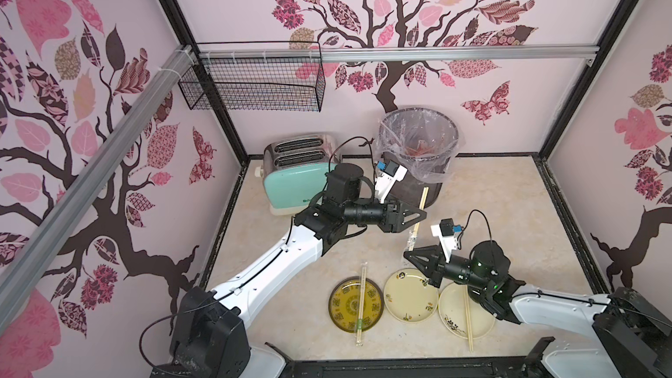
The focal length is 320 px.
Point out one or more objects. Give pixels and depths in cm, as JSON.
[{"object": "wrapped chopsticks on green plate", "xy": [363, 285], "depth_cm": 88.3}, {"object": "dark green yellow plate", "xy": [344, 298], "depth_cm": 88.3}, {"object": "clear plastic bin liner", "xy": [425, 140], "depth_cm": 107.0}, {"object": "black base rail", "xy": [395, 377], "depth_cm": 76.6}]
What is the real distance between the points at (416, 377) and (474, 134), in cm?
82.4
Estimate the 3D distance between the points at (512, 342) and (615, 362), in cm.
38.7
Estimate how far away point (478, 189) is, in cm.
114.6
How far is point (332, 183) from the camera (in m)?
0.590
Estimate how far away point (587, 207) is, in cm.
99.9
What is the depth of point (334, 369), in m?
0.782
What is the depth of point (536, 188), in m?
1.144
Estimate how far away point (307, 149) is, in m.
0.984
